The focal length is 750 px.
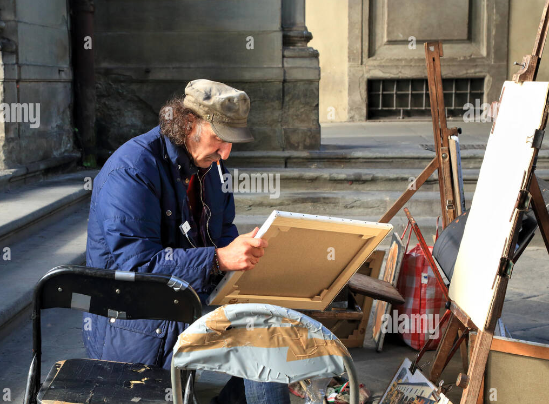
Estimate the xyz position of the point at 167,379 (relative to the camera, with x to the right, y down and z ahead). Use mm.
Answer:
(-331, 547, 2310)

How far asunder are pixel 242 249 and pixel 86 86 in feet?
16.3

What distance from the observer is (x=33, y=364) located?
6.95 ft

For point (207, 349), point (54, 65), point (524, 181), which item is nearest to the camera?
point (207, 349)

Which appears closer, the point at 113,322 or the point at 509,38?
the point at 113,322

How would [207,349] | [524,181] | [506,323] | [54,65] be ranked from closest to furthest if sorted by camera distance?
[207,349]
[524,181]
[506,323]
[54,65]

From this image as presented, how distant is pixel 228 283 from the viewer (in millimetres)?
2537

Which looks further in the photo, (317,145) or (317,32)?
(317,32)

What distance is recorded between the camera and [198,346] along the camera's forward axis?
1.74 metres

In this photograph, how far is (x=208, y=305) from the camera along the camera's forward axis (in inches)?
104

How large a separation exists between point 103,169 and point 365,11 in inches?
431

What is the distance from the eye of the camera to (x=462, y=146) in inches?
307

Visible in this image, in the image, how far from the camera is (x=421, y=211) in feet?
20.6

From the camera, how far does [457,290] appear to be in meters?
2.82

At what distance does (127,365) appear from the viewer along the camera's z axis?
2.38 metres

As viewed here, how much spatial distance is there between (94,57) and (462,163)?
3571 millimetres

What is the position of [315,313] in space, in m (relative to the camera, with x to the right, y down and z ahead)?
(0.19, 0.51, 3.41)

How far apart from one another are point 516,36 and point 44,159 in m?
9.30

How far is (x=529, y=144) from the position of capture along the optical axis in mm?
2380

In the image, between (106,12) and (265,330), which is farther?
(106,12)

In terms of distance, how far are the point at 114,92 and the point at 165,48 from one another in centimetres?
65

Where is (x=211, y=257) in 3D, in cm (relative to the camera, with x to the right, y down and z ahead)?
(-21, 18, 247)

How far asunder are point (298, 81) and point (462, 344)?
164 inches
